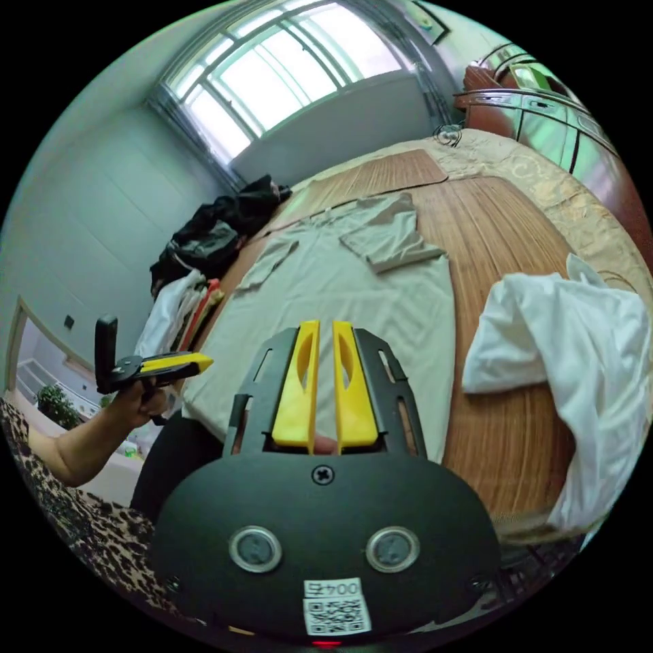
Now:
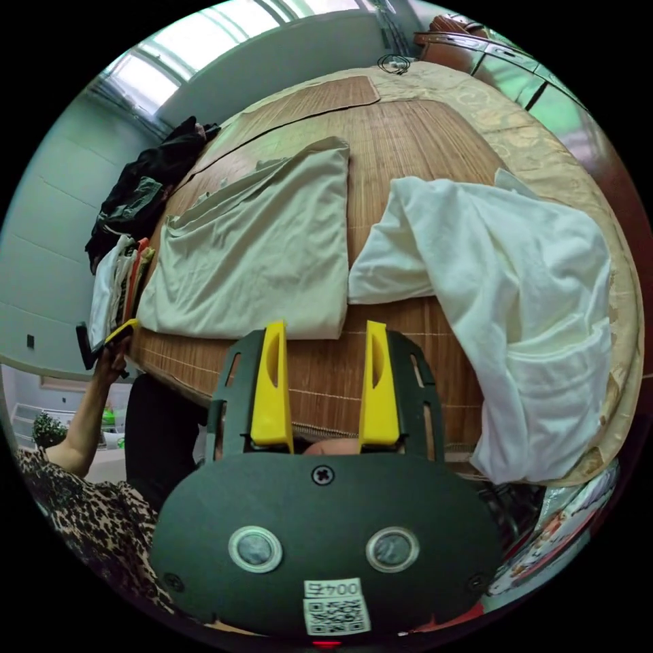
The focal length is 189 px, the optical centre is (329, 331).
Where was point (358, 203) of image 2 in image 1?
[459, 290]
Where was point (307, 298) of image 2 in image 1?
[422, 382]
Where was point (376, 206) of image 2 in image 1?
[476, 294]
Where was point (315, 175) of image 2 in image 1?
[414, 255]
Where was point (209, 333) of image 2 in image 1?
hidden
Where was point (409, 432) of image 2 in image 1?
on the gripper
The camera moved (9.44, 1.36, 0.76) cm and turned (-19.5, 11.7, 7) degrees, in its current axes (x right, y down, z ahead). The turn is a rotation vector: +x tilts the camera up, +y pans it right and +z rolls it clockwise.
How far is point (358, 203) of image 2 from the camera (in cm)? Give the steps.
Match in image 1: (459, 290)
Lens distortion: too large to triangulate
Depth ≈ 23.7 cm
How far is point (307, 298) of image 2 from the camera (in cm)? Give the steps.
Match in image 1: (422, 382)
Lens distortion: too large to triangulate
Depth ≈ 22.4 cm
